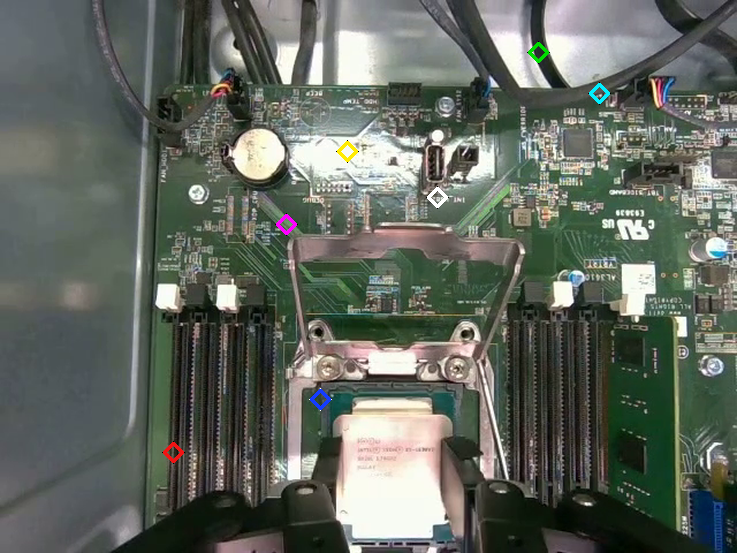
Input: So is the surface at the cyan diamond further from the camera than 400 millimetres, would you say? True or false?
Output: False.
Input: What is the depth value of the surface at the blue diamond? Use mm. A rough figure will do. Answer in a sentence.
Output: By my estimate, the surface at the blue diamond is 167 millimetres from the camera.
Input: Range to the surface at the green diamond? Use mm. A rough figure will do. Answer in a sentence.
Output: Seen from the camera, the surface at the green diamond lies at a depth of 185 millimetres.
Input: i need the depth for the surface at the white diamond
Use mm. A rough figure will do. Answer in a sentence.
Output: Looking through the camera, the surface at the white diamond is about 176 millimetres away.
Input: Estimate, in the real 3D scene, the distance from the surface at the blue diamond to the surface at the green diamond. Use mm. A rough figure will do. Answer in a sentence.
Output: The distance separating the surface at the blue diamond and the surface at the green diamond is roughly 163 millimetres.
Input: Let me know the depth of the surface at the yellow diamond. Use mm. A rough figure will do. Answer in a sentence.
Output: The surface at the yellow diamond sits 177 millimetres from the camera.
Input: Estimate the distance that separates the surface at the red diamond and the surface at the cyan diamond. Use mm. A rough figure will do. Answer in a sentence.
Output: Going straight from the surface at the red diamond to the surface at the cyan diamond covers 208 millimetres.
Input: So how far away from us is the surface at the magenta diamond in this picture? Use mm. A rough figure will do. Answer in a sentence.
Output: The range from the camera to the surface at the magenta diamond is 174 millimetres.
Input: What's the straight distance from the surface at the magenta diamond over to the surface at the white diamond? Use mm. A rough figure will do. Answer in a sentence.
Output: The 3D distance between the surface at the magenta diamond and the surface at the white diamond comes to 59 millimetres.
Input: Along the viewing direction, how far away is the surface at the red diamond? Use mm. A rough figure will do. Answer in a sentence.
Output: By my estimate, the surface at the red diamond is 166 millimetres from the camera.
